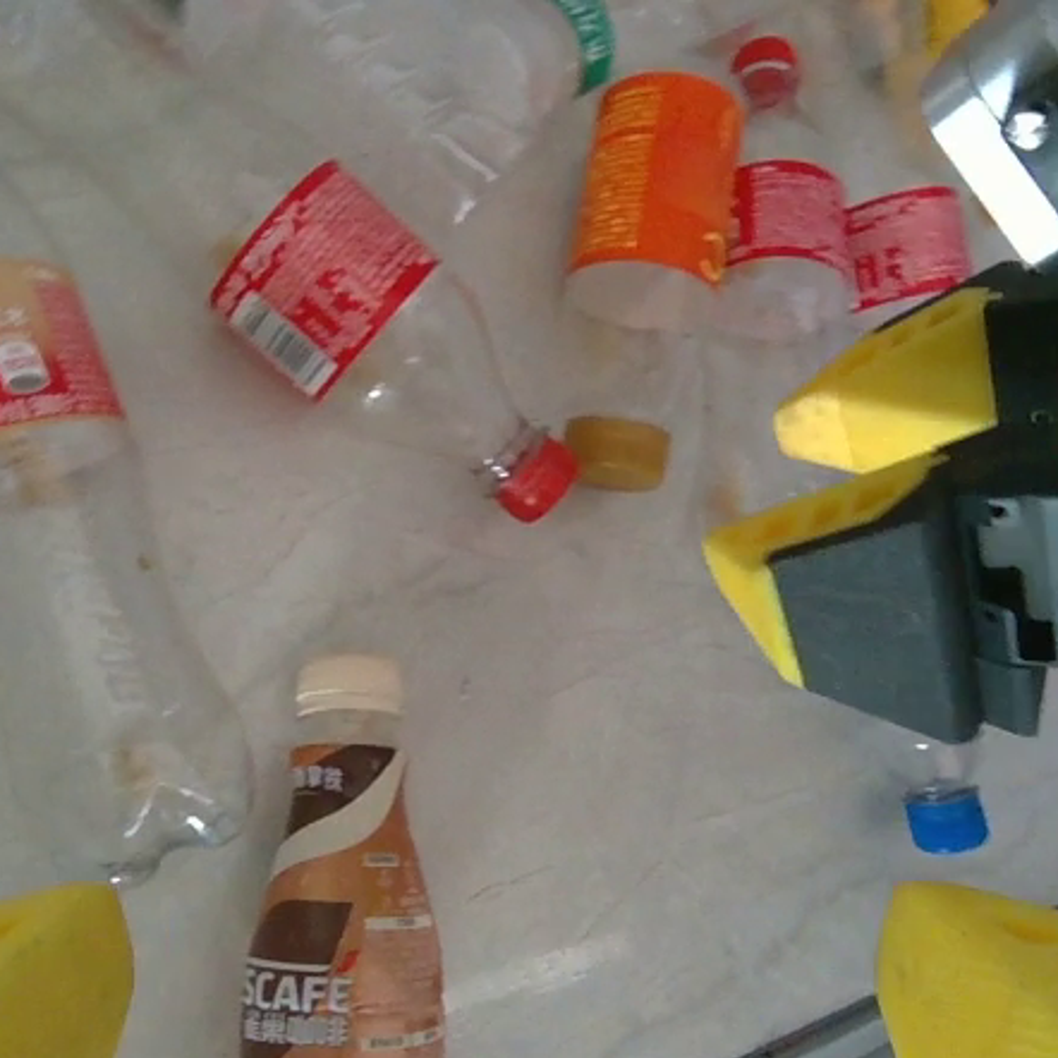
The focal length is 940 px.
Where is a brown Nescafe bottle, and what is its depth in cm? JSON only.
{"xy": [343, 975], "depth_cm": 25.6}
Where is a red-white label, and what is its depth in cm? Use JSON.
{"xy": [321, 276], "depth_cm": 27.4}
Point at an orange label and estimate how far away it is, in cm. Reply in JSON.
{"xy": [666, 130], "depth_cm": 34.1}
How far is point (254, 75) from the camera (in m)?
0.336
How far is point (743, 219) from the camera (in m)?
0.370
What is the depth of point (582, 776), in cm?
35.5
